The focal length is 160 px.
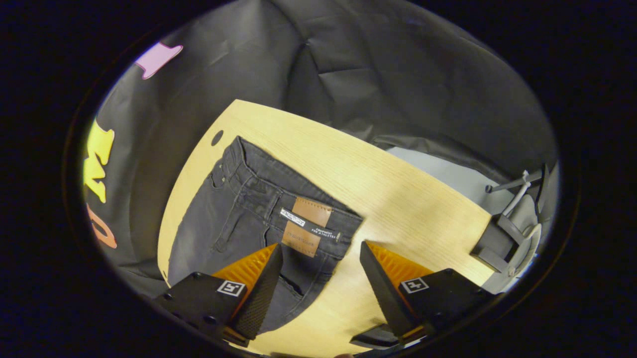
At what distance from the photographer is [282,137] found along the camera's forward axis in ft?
0.796

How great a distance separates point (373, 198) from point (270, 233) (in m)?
0.133

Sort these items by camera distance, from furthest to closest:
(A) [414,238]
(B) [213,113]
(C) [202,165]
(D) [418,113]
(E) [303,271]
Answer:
1. (D) [418,113]
2. (B) [213,113]
3. (C) [202,165]
4. (E) [303,271]
5. (A) [414,238]

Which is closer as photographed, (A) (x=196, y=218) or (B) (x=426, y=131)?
(A) (x=196, y=218)

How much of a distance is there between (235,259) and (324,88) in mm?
829

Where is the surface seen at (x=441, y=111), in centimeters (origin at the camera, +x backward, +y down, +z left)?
(-51.7, -38.7, -57.8)

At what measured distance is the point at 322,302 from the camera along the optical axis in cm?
13.6

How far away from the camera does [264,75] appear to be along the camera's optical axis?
443 mm

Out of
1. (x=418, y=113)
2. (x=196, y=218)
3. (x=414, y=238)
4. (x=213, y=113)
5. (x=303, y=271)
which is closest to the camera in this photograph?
(x=414, y=238)

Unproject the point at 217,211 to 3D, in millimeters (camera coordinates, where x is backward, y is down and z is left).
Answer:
(-240, 58, 183)

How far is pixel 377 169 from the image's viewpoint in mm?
167

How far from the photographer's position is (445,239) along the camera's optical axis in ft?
0.378

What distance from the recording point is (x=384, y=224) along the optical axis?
146 millimetres

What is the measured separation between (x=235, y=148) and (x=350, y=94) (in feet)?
2.160

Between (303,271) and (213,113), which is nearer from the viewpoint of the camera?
(303,271)

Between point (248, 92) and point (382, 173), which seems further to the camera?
point (248, 92)

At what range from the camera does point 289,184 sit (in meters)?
0.200

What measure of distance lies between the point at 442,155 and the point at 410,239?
0.940 m

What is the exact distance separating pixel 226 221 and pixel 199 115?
468 millimetres

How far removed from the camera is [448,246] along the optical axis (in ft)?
0.364

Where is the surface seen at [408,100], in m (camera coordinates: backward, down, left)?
(-0.569, -0.440, -0.414)

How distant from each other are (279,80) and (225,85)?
21.5cm

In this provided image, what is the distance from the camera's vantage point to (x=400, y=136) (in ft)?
2.706
